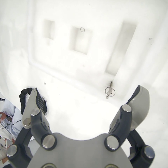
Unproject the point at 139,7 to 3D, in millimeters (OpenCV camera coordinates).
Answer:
(85, -118, 119)

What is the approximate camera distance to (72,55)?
0.198 meters

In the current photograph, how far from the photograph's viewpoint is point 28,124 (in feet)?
0.260

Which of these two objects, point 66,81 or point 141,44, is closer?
point 141,44

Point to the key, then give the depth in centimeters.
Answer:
[109,92], 18.6 centimeters

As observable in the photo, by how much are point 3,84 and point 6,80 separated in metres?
0.073

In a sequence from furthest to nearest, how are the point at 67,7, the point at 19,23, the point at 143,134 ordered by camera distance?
the point at 19,23
the point at 143,134
the point at 67,7

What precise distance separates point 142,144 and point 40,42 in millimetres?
283

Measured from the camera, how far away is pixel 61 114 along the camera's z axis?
1.122 feet

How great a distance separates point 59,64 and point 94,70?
0.094 m

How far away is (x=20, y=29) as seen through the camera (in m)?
0.294

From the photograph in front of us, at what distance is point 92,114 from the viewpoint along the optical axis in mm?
269

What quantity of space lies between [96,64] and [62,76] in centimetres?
9.7

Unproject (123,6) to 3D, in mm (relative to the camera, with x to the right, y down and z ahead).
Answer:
(64, -126, 127)

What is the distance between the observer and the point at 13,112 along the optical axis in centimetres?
76.4

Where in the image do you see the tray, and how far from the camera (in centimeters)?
[58,69], 22.7 centimeters

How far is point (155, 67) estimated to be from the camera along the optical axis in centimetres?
15.8

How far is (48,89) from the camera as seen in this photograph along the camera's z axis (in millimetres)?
329

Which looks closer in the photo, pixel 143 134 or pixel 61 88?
pixel 143 134
